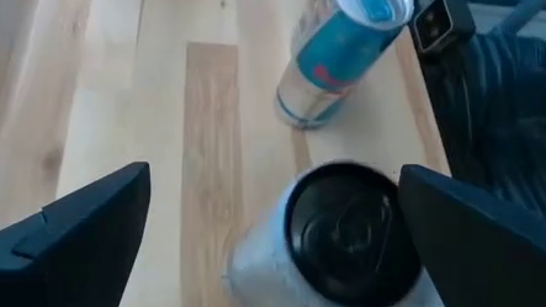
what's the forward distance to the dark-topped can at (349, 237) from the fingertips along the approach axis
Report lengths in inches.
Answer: 0.8
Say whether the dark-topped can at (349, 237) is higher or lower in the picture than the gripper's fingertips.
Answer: lower
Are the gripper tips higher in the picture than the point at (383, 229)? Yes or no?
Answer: yes
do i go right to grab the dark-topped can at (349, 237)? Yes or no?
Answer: yes
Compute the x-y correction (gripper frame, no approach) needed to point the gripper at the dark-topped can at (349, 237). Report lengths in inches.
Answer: 1.1 to the right; 1.3 down
